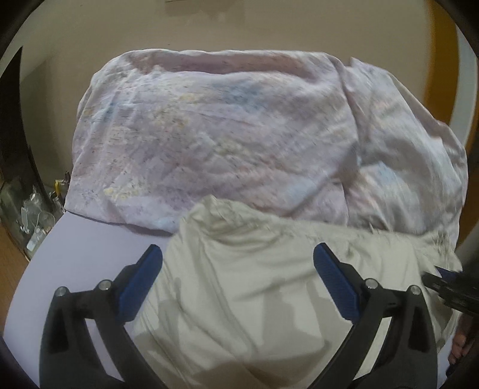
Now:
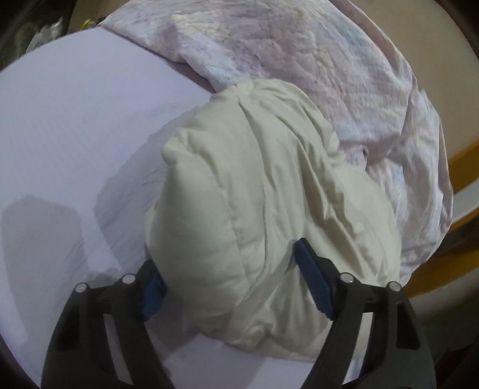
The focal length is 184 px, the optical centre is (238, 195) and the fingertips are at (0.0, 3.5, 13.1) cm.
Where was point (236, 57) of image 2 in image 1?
[167, 199]
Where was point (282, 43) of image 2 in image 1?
[187, 164]
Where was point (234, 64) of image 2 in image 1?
[169, 207]
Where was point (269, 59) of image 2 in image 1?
[190, 185]
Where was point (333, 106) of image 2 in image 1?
[270, 183]
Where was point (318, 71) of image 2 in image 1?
[233, 164]
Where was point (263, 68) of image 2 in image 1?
[191, 196]
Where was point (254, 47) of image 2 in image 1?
[171, 182]
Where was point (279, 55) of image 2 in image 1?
[194, 176]
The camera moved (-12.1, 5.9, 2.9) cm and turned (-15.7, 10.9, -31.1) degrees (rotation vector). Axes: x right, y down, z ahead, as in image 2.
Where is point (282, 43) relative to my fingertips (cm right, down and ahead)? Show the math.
Same point in image 1: (187, 164)
Lens distortion: too large to triangulate
Depth: about 17.9 cm
Right of the camera: about 5.9 cm
Down from the camera: about -20.4 cm
From the fingertips = (right, down, depth) - fingertips = (5.9, -20.4, 17.9) - (0.0, 3.5, 13.1) = (5.9, -23.9, 4.8) cm
Between the fingers? no
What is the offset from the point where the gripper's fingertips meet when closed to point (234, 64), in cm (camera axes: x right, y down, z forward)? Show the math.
Same point in image 1: (169, 207)
Lens distortion: significant, but it mostly cancels in the depth
Without the rotation = (169, 207) rotated by (15.7, -10.9, 31.1) degrees = (141, 103)
Parallax in x = 141 - 234 = -93 px
Pixels from centre = 141 - 238 = -97 px
Depth = (focal length * move right - pixels from centre * move ahead) / parallax = (184 * (-12.1) - (-97) * 2.9) / (-93) = (-2226.4 - (-281.3)) / (-93) = -1945.1 / (-93) = 20.9 cm
Right of the camera: about -0.6 cm
Down from the camera: about -18.2 cm
From the fingertips = (right, down, depth) - fingertips = (-0.6, -18.2, 20.9) - (0.0, 3.5, 13.1) = (-0.6, -21.7, 7.8) cm
Between the fingers? no
